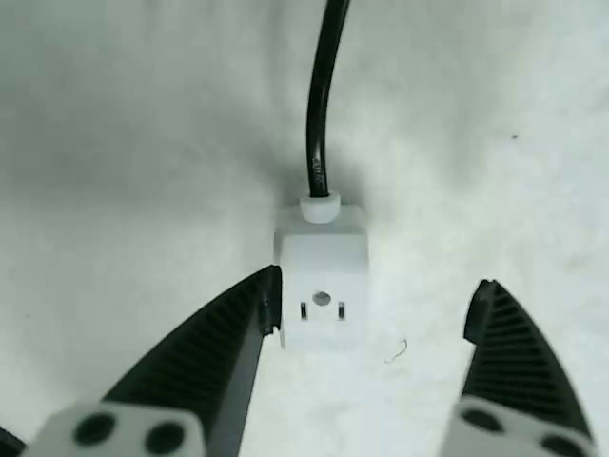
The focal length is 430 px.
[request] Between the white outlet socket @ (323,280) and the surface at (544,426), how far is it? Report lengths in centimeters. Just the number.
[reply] 7.1
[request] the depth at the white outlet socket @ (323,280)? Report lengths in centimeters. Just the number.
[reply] 13.3
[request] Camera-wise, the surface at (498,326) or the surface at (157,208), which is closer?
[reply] surface at (498,326)
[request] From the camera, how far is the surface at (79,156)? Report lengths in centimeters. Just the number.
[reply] 14.6
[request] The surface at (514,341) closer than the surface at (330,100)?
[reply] Yes.
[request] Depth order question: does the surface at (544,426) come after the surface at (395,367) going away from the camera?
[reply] No.
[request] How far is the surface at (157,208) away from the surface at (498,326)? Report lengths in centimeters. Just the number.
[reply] 11.4
